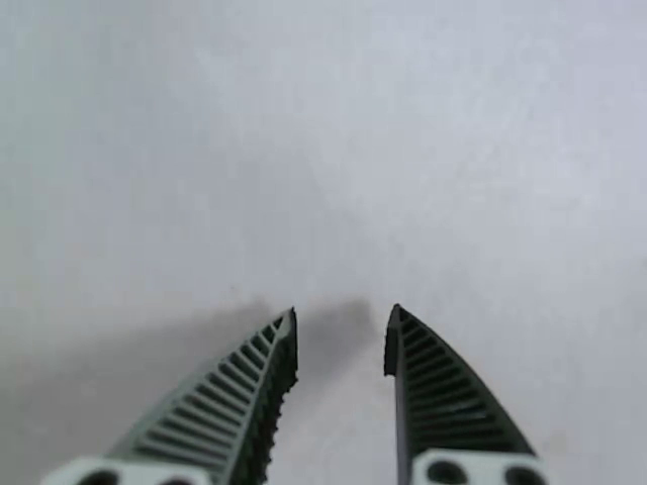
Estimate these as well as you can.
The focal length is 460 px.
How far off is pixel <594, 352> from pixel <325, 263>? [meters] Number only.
0.090
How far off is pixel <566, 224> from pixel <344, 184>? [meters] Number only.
0.073
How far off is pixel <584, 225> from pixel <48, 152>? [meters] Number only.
0.161
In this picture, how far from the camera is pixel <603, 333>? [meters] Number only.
0.145
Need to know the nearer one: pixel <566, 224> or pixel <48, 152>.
pixel <48, 152>
